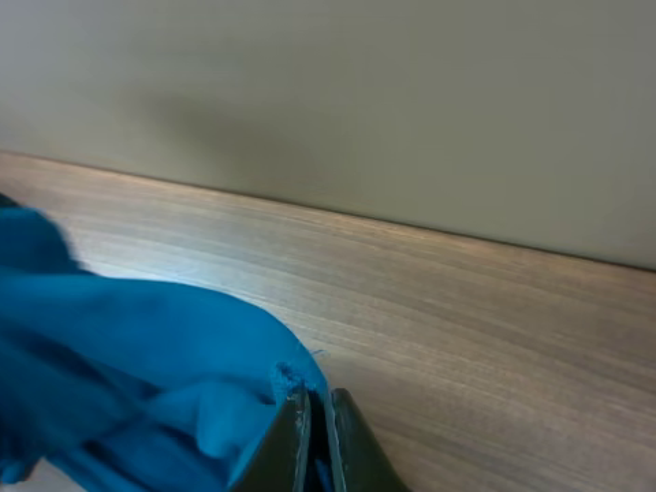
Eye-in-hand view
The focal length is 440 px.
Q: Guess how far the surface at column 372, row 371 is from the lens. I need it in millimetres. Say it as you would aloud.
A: four hundred seventy-six millimetres
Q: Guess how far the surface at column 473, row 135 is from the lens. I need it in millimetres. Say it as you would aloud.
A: three hundred sixty-one millimetres
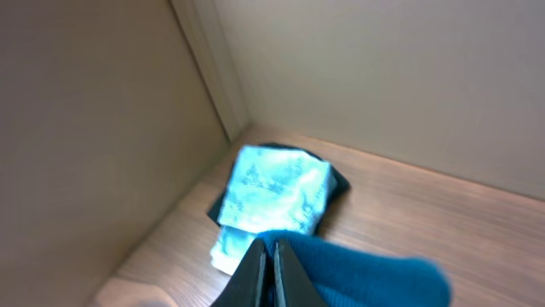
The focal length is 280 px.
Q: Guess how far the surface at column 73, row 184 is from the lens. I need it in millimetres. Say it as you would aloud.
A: five hundred fifty-nine millimetres
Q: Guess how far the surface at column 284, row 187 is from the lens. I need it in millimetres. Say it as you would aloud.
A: six hundred twenty-seven millimetres
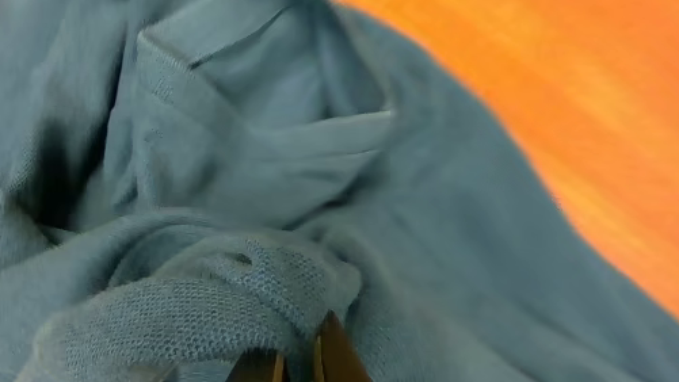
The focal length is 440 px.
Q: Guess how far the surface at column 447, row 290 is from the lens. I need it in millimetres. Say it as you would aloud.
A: two hundred seventy-five millimetres
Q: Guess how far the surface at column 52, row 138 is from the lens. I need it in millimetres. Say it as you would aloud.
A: one hundred ninety millimetres
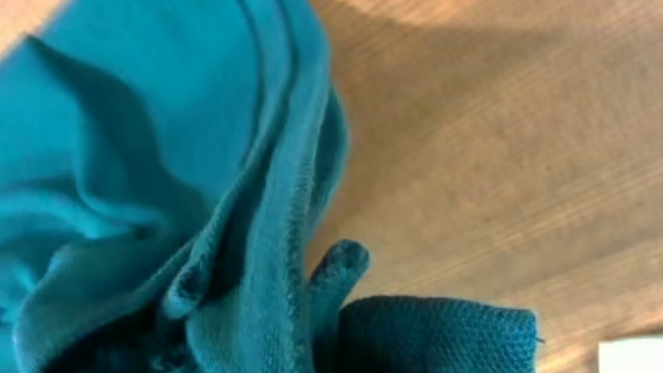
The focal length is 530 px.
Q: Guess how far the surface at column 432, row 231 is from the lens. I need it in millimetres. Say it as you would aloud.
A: one hundred ninety-two millimetres
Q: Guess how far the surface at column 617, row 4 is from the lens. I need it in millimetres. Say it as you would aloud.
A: one hundred sixty-six millimetres
